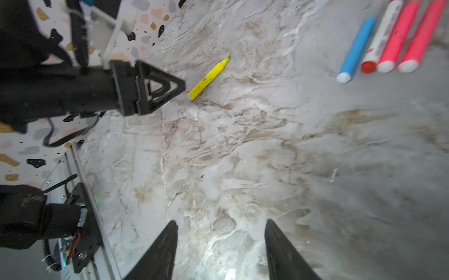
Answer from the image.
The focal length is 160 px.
If a robot cleared objects in order of distance from the camera, farthest first, would the yellow pen at x=212, y=74 be cleared before the pink pen at x=392, y=51?

yes

The pink pen at x=392, y=51 should sit in the middle of the final image. Adding canvas is not allowed, only trimming: which side, left or right?

left

Poking the yellow pen at x=212, y=74 so it drifts away from the pink pen at x=392, y=51: right or left side, as the camera sees it?

right

